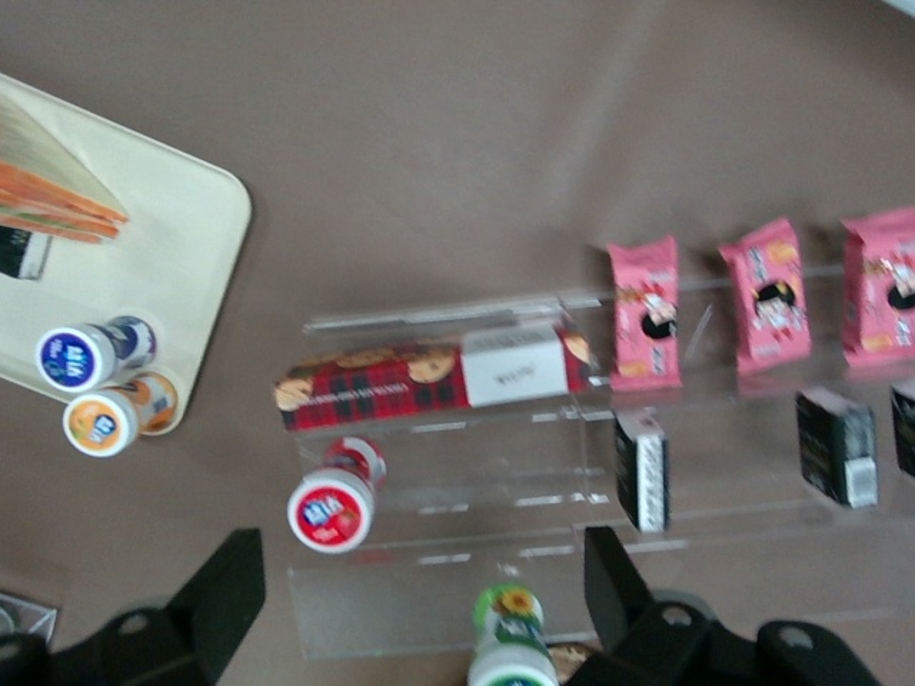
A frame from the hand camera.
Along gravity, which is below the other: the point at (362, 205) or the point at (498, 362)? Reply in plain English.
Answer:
It's the point at (362, 205).
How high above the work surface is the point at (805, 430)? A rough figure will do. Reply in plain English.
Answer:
It's 10 cm up.
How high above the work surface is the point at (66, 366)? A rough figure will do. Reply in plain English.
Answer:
Its height is 8 cm.
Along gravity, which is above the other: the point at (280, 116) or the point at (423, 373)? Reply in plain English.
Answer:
The point at (423, 373) is higher.
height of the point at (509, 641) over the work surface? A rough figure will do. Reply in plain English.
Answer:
It's 21 cm up.
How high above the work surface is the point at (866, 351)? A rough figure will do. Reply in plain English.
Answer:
It's 6 cm up.
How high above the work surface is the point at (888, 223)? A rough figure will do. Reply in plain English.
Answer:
It's 5 cm up.
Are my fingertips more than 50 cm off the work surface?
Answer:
no
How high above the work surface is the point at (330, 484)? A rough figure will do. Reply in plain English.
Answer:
It's 17 cm up.
